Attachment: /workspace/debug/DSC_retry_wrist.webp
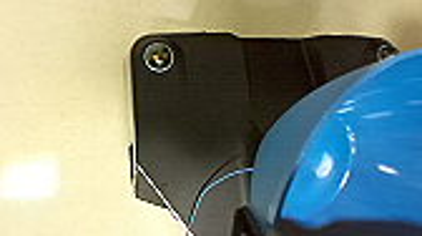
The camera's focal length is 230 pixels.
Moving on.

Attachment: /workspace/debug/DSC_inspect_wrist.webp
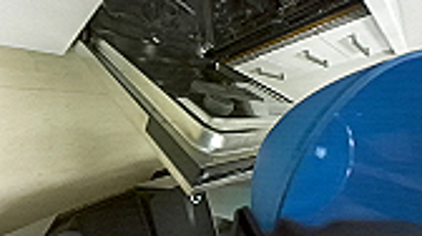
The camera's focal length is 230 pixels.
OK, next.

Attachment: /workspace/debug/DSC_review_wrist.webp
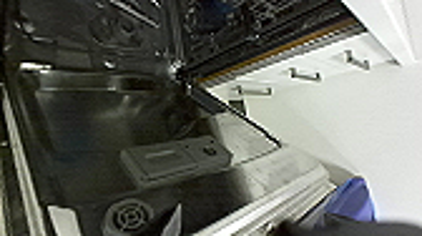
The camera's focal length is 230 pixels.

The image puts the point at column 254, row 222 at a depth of 30.7 centimetres.
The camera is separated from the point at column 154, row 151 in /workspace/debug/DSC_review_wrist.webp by 38.7 centimetres.
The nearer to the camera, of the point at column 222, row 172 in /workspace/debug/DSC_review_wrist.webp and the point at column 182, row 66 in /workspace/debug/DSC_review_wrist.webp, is the point at column 222, row 172 in /workspace/debug/DSC_review_wrist.webp.
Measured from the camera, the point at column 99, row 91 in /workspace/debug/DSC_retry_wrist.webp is 61.8 centimetres away.
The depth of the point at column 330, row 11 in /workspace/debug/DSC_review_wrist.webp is 53.7 centimetres.
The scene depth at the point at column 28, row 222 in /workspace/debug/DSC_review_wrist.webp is 25.1 centimetres.
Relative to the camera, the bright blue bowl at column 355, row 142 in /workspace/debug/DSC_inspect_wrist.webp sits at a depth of 20.1 centimetres.
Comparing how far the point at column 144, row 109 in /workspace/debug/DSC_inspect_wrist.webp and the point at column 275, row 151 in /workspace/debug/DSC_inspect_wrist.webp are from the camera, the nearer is the point at column 275, row 151 in /workspace/debug/DSC_inspect_wrist.webp.
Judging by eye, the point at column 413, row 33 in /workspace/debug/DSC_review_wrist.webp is 77.2 centimetres from the camera.
